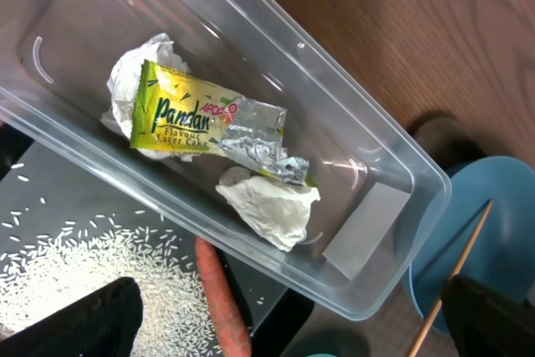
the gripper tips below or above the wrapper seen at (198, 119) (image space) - Below
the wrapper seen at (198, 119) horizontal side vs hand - Left
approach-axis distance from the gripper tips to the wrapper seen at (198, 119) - 15.5 centimetres
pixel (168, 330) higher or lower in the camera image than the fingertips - Lower
